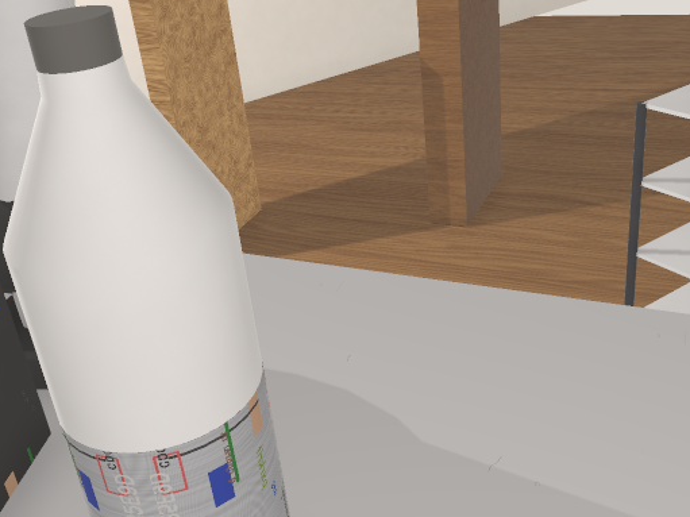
How far does the spot at (15,80) lie from the point of view of this shot (cm)? Round it.
55 cm.
Report the point-to-point distance between the spot at (224,416) and the bottle located at (142,313). Give it in cm. Round it.
6 cm.
Judging from the image, how far is the spot at (15,80) from the spot at (141,316) (cm)? Round it.
34 cm.
Estimate how far from the lens the bottle located at (142,313) is. Give it in cm. Round it.
29 cm.
